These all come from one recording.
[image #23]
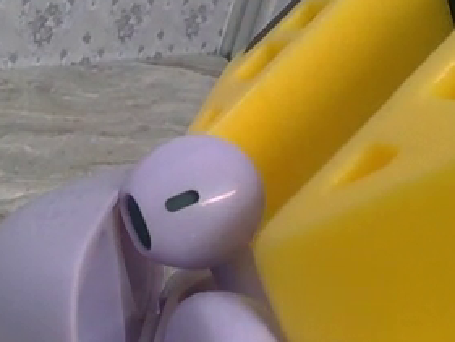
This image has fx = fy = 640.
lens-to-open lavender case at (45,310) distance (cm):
6
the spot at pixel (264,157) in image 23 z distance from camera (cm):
9
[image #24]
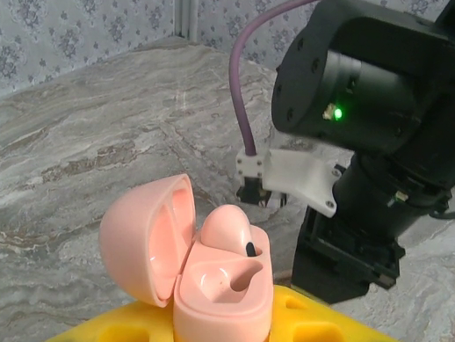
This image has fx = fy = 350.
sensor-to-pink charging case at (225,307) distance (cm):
6
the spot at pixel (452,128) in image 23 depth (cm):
5
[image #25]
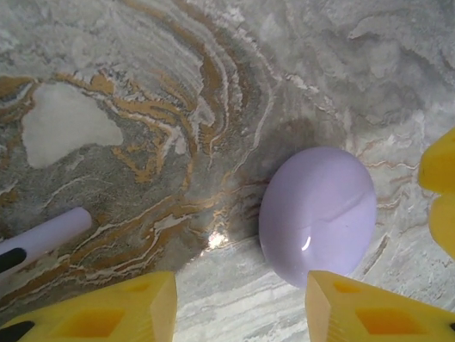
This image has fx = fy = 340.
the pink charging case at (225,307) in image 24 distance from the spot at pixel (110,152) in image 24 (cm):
40
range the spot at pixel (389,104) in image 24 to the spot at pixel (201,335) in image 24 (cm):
14
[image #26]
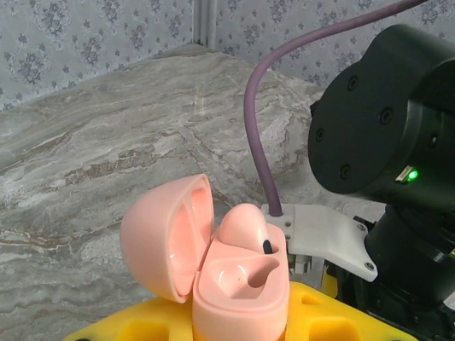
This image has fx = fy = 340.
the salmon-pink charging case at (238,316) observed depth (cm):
6
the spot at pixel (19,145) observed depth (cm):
44
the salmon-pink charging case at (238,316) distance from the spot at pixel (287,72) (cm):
75
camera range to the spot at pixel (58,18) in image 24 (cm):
56
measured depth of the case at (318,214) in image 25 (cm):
11
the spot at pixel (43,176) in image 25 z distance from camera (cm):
8
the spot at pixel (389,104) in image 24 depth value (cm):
16
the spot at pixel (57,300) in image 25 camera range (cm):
8
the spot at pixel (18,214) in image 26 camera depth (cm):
35
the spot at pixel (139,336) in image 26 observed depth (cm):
7
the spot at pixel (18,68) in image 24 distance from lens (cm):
53
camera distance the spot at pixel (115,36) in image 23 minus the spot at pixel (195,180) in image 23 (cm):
67
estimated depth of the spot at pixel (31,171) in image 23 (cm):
49
